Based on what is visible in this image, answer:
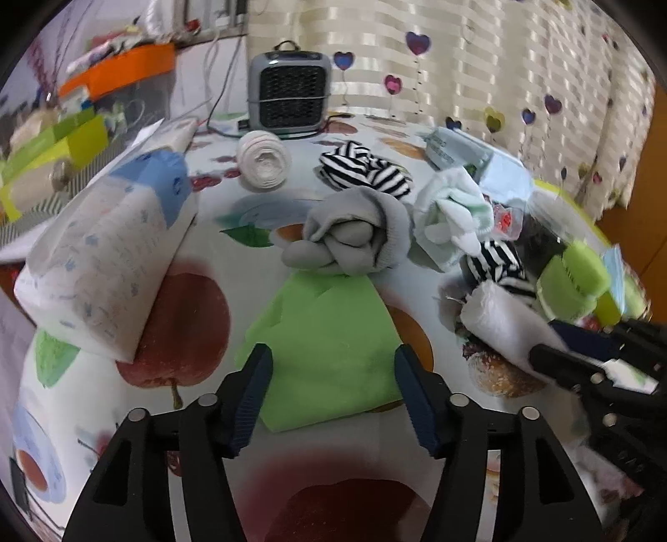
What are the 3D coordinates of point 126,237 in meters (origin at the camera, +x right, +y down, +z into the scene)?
(-0.107, -0.024, 0.100)

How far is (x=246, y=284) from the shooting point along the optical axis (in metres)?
0.153

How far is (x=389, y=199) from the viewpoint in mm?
138

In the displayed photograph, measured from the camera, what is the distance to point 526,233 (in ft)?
0.595

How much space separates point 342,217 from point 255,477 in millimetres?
134

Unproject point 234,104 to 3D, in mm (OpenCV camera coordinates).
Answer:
(-232, -418, 464)

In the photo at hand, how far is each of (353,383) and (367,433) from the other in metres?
0.026

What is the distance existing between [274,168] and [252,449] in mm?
206

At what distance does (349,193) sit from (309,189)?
10.6 centimetres

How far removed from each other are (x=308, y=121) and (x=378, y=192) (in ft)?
0.892

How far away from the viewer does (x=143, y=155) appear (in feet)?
0.404

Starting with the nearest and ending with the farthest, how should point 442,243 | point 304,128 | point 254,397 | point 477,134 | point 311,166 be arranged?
1. point 254,397
2. point 442,243
3. point 311,166
4. point 304,128
5. point 477,134

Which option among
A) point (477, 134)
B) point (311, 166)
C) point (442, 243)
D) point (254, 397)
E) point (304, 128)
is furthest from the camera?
point (477, 134)

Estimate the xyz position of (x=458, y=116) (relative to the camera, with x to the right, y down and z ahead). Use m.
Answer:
(0.315, -0.419, 0.487)

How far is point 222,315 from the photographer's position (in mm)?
138

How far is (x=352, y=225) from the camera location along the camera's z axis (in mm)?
132

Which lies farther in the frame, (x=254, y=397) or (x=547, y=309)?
(x=547, y=309)

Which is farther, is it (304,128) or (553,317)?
(304,128)

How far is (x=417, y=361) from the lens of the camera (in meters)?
0.098

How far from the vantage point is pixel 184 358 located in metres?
0.118

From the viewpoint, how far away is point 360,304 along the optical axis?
0.140 m

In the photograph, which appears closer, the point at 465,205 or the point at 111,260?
the point at 111,260

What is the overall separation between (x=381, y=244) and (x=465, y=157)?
20.0cm
